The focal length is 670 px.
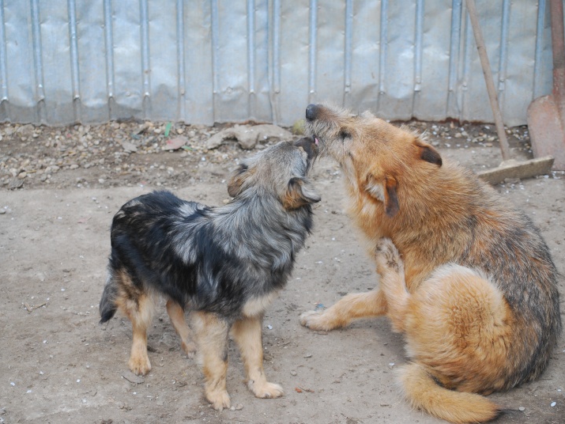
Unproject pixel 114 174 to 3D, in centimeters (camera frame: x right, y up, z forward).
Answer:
(-213, 48, 849)

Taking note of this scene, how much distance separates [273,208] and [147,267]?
1.11m

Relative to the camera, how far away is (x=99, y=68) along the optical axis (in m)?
9.09

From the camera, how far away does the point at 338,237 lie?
7.31 m

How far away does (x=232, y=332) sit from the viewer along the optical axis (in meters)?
5.02

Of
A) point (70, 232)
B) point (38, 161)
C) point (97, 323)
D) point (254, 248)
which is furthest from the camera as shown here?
point (38, 161)

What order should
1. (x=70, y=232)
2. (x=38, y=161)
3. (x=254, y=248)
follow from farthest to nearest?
(x=38, y=161) > (x=70, y=232) > (x=254, y=248)

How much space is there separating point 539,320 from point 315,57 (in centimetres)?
544

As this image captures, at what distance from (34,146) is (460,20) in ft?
19.7

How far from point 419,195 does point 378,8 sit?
4734 mm

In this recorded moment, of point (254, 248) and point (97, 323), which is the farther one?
point (97, 323)

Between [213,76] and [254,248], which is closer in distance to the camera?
[254,248]

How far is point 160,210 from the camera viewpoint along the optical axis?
5.24 meters

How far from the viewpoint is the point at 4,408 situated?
15.5 ft

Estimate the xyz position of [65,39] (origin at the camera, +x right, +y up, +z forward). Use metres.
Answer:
(-2.91, 2.32, 8.96)

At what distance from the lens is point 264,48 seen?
9120 mm

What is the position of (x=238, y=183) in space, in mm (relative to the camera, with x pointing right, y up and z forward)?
(-327, 207, 4922)

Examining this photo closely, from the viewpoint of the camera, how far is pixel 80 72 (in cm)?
908

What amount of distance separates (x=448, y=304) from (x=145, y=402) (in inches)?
90.7

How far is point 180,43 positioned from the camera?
9022 mm

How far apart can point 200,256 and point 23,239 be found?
3.16 metres

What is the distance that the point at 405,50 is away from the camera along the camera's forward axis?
9.19 m
